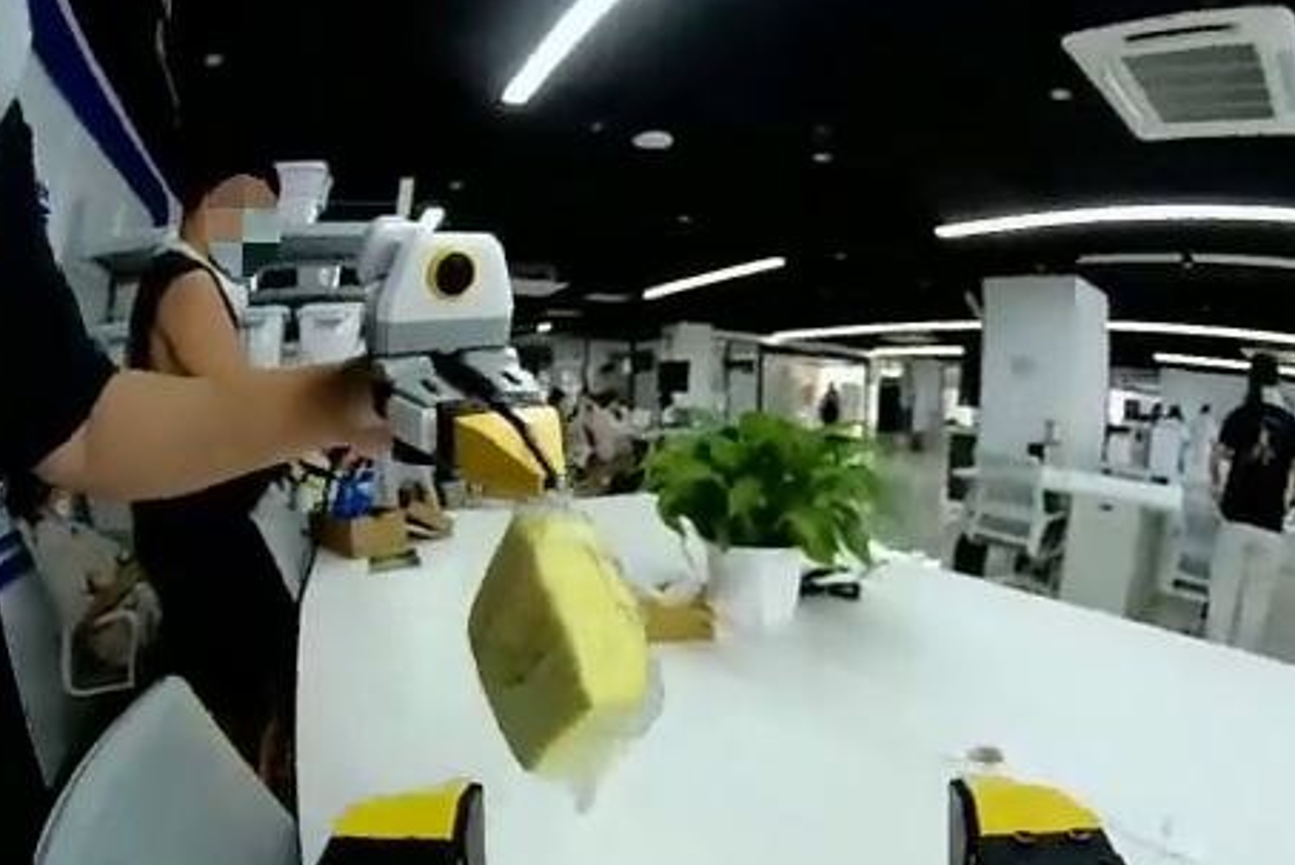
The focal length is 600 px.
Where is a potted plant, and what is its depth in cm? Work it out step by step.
Location: (777, 492)
Endpoints: (706, 543), (868, 448)
Apparent size = sqrt((868 - 706)**2 + (543 - 448)**2) = 188 px
Actual size ~ 27.7 cm
Distance from the camera = focal length * actual size / apparent size = 600 * 27.7 / 188 = 88.4 cm
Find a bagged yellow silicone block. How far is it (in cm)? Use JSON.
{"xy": [554, 618], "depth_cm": 20.4}
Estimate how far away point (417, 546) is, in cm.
134.4
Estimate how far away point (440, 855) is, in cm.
7.7
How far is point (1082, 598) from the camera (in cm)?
276.9
